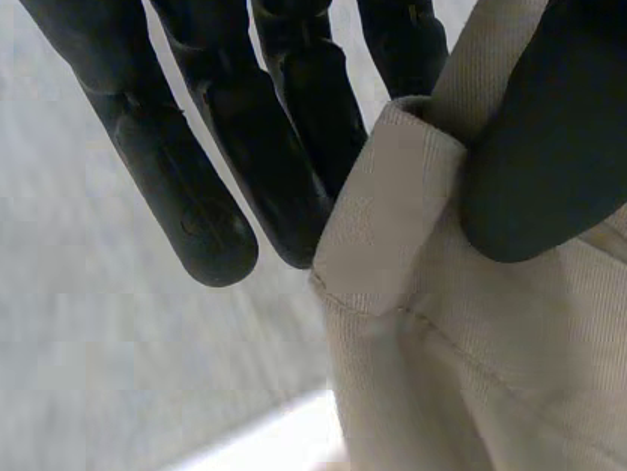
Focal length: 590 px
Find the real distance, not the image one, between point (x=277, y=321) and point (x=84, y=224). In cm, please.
21.7 centimetres
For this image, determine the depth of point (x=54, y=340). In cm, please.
57.4 centimetres
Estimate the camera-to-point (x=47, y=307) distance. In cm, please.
57.4 centimetres
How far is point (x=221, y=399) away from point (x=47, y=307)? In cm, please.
19.1 centimetres
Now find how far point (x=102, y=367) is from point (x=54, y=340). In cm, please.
5.0 centimetres
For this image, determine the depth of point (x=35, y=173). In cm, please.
58.2 centimetres
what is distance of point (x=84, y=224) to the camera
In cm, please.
59.4 centimetres
